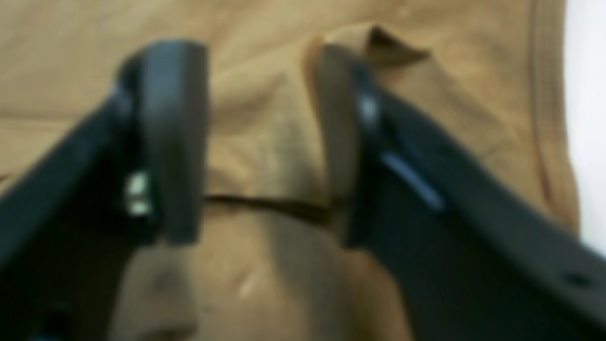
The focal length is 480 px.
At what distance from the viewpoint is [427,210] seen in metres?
0.077

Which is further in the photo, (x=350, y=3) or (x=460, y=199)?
(x=350, y=3)

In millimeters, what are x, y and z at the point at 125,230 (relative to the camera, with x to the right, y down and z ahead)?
(-33, 11, 90)

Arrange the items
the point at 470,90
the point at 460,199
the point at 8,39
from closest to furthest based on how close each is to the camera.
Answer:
the point at 460,199
the point at 470,90
the point at 8,39

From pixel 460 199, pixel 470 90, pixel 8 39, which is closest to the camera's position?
pixel 460 199

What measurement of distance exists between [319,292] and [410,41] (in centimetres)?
8.0

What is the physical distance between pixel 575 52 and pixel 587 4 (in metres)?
0.016

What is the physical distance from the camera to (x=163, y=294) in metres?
0.156

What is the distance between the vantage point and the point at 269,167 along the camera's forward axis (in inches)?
5.87

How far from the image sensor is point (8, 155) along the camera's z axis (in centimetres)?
17.5

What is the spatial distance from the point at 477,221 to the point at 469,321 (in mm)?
15

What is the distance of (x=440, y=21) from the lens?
6.41 inches

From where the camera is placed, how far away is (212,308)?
0.151m

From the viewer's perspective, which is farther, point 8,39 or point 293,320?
point 8,39

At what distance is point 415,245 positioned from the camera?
84 mm

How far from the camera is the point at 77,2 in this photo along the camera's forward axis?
19.9cm

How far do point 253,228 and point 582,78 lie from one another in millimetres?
111

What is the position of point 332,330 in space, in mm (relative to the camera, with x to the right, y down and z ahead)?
(8, 45, 145)

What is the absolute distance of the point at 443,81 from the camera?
14.8 centimetres

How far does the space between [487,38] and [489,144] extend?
0.132 feet

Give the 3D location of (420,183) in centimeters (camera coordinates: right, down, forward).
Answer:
(1.8, 0.2, 7.9)

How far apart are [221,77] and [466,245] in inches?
4.27
